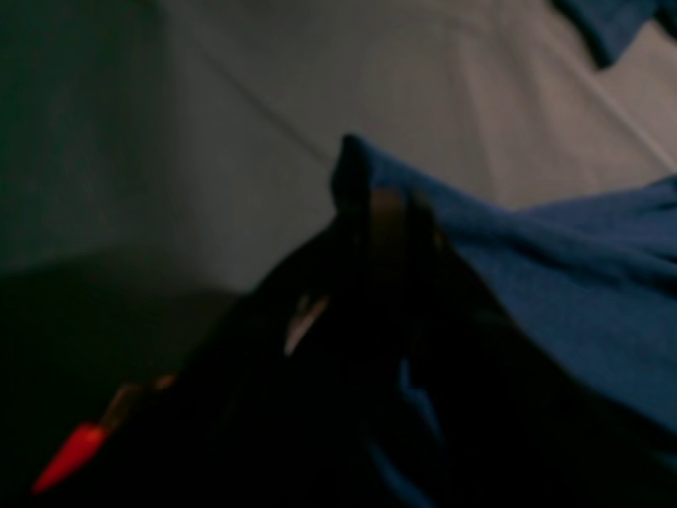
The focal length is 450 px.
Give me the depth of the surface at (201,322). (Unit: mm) 154 mm
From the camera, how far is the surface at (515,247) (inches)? 7.6 in
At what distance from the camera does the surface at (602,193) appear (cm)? 23.9 cm
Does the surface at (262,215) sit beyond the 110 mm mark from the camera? yes
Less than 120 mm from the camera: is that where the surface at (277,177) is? no
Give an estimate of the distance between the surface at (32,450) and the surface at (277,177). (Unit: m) 0.112 m
